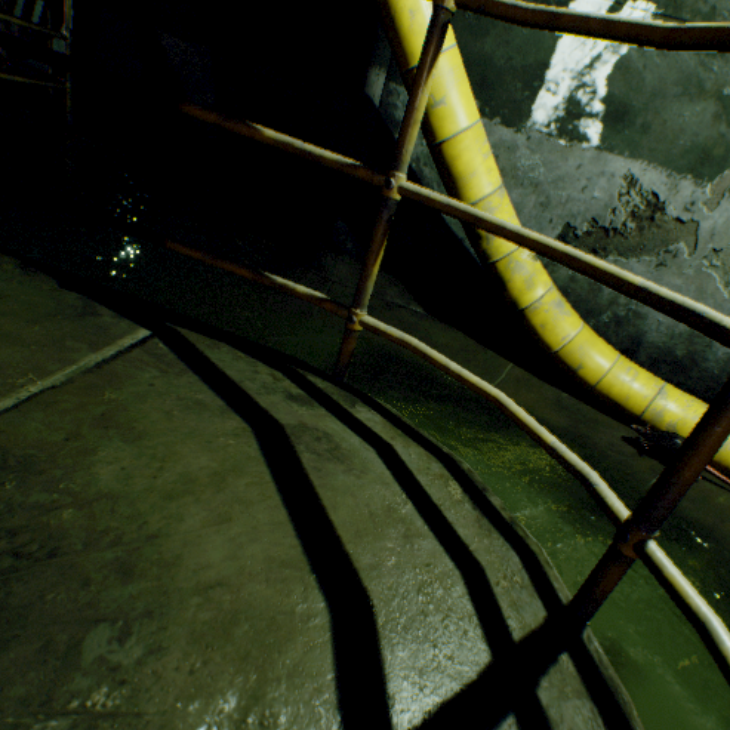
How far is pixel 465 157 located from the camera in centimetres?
355

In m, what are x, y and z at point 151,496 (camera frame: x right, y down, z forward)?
(-0.47, 0.30, 1.08)

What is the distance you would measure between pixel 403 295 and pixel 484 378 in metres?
1.23

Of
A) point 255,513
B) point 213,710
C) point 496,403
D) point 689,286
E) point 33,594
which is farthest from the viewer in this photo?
point 689,286

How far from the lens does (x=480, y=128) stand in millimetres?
3542

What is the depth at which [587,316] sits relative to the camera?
435 centimetres

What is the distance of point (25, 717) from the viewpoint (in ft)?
2.16

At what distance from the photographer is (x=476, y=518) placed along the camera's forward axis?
1.30 meters

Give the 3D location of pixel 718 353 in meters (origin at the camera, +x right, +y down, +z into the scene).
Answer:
(2.93, -0.09, 3.68)

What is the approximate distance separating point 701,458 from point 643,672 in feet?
6.47

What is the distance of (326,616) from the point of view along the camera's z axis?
91cm

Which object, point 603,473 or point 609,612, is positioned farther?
point 603,473

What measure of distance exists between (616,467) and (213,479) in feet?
11.3

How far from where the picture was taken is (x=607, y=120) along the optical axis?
392cm

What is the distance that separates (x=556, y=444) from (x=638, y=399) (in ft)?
10.0

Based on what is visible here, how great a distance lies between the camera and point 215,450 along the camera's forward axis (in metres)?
1.28

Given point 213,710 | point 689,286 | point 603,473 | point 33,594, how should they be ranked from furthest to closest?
point 689,286
point 603,473
point 33,594
point 213,710

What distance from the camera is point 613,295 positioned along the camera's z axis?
4181 millimetres

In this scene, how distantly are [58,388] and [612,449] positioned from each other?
12.5 feet

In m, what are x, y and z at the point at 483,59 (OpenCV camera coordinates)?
(1.02, -2.53, 4.13)

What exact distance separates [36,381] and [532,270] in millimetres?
3471
